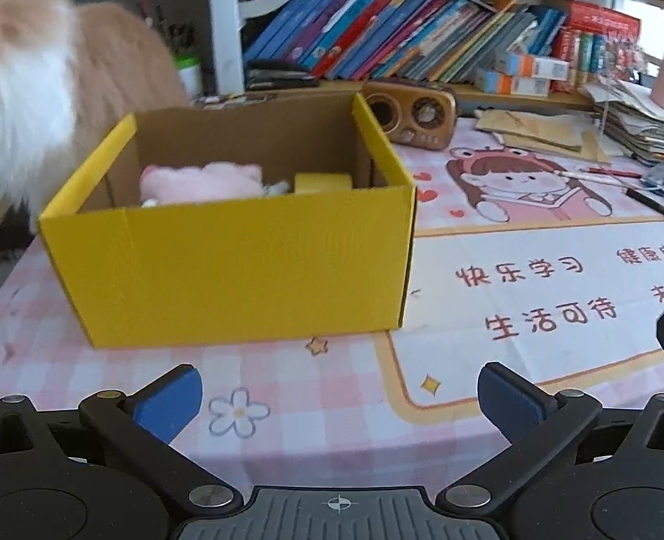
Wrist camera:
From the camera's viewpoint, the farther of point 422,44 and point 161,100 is point 422,44.
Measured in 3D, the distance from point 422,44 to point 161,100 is 0.53 meters.
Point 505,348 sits 0.30 meters from the camera.
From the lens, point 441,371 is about 0.29 meters away.
